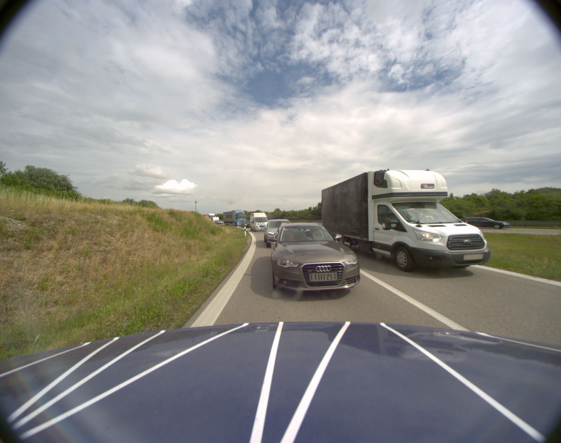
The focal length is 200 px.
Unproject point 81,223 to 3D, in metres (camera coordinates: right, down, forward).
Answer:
(-8.00, 0.01, 7.86)

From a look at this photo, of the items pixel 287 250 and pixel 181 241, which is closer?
pixel 287 250

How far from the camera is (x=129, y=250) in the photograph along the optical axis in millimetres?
8243

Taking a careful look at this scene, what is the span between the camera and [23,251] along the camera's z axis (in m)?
5.24

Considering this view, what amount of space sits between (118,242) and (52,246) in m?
2.35

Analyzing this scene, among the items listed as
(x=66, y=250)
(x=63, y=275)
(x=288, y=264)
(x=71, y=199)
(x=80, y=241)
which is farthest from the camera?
(x=71, y=199)

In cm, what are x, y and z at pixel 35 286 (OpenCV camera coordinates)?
(-578, 147, 462)

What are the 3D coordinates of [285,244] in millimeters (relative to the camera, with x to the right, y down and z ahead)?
(122, 638, 6152)

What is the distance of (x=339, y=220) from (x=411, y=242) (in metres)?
3.78

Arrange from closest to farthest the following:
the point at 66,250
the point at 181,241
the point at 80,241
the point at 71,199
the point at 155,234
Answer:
the point at 66,250 < the point at 80,241 < the point at 155,234 < the point at 181,241 < the point at 71,199

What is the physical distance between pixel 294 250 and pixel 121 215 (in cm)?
1165

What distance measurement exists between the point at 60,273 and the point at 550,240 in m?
27.5

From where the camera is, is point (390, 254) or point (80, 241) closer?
point (390, 254)

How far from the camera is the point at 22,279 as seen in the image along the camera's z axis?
14.9 feet

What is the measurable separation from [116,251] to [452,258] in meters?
11.3

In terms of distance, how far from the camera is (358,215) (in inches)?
291

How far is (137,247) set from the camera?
29.2 feet

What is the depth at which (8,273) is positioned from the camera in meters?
4.18

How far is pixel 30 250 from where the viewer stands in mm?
5345

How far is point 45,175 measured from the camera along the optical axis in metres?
47.5

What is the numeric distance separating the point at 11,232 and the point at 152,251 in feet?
13.8

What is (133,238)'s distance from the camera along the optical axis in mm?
9233
